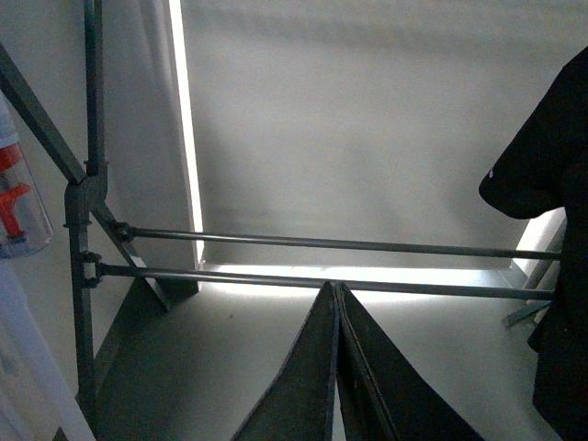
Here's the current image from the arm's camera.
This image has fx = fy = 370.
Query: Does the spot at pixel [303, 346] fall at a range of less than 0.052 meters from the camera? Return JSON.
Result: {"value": false}
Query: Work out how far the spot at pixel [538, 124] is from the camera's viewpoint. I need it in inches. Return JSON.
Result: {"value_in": 24.3}
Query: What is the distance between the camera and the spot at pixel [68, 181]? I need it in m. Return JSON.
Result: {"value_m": 0.848}
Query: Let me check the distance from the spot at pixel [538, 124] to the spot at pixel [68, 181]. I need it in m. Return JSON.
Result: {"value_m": 0.972}
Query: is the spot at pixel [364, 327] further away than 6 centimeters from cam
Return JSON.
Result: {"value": true}
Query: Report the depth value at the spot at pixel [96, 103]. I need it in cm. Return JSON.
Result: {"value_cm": 85.1}
